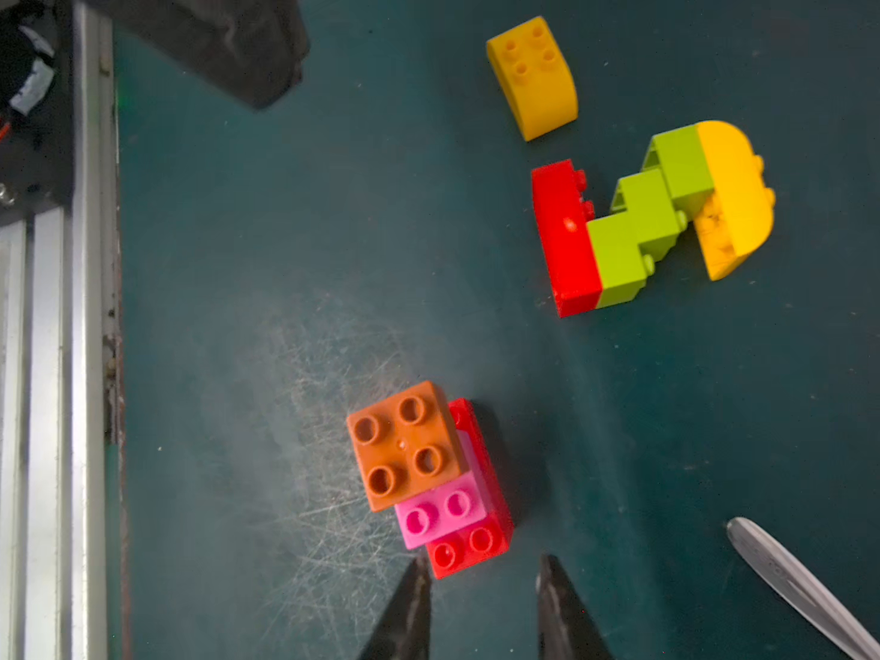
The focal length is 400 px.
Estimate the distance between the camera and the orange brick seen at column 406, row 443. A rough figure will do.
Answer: Its depth is about 135 millimeters.
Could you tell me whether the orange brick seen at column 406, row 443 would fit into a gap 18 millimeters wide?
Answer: no
